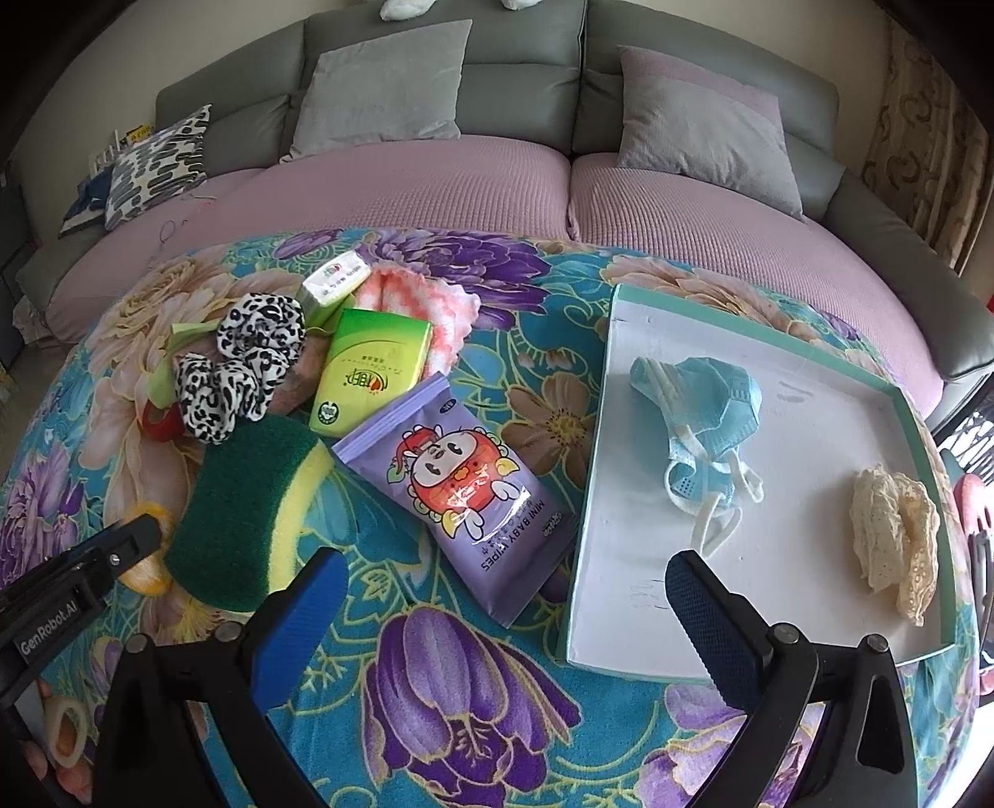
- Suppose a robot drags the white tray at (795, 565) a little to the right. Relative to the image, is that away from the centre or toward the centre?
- away from the centre
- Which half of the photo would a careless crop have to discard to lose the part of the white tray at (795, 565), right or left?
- right
